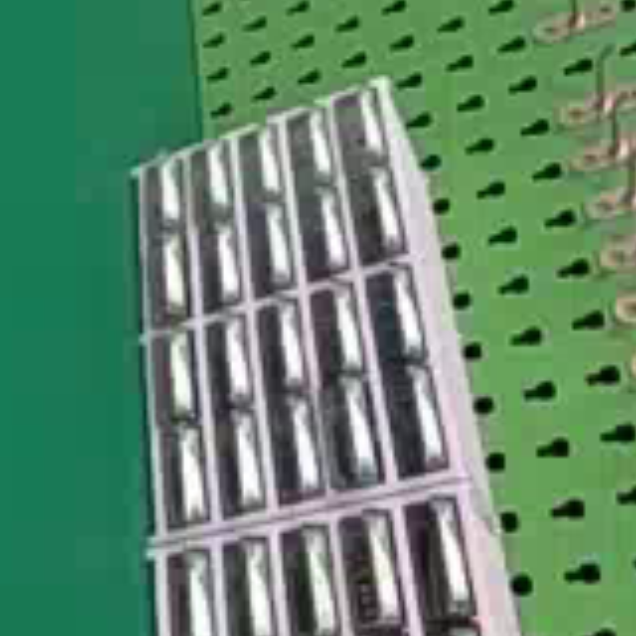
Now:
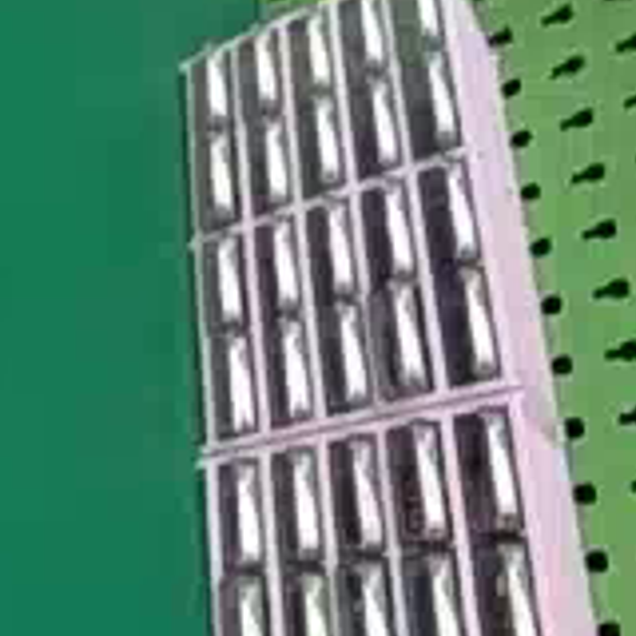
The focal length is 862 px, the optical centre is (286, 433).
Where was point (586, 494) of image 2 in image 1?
[522, 586]
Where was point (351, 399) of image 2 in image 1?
[303, 490]
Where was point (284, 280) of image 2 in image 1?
[235, 374]
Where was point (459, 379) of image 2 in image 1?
[407, 471]
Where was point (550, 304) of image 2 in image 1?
[483, 404]
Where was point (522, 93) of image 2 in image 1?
[451, 211]
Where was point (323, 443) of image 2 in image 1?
[276, 532]
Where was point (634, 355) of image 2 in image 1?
[562, 453]
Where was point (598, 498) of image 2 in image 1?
[534, 589]
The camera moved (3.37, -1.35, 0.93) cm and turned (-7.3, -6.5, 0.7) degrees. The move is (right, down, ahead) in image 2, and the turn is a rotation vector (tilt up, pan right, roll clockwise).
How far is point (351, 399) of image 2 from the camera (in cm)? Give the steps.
In image 1: (303, 490)
Lens distortion: small
With the camera's turn undone = (303, 490) rotated by (7.3, 6.5, -0.7) degrees = (402, 379)
Disparity in x = 402 − 351 = 51 px
Pixels from centre = 402 − 286 = 116 px
Depth = (focal length × move right − pixels from centre × move ahead) / disparity = (862 × 3.37 − 116 × 0.93) / 51 = (2904.94 − 107.88) / 51 = 2797.06 / 51 = 54.8 cm
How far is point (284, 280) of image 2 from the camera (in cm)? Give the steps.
In image 1: (235, 374)
Lens distortion: small
With the camera's turn undone = (235, 374) rotated by (7.3, 6.5, -0.7) degrees = (332, 262)
Disparity in x = 332 − 284 = 48 px
Pixels from centre = 332 − 286 = 46 px
Depth = (focal length × move right − pixels from centre × move ahead) / disparity = (862 × 3.37 − 46 × 0.93) / 48 = (2904.94 − 42.78) / 48 = 2862.16 / 48 = 59.6 cm
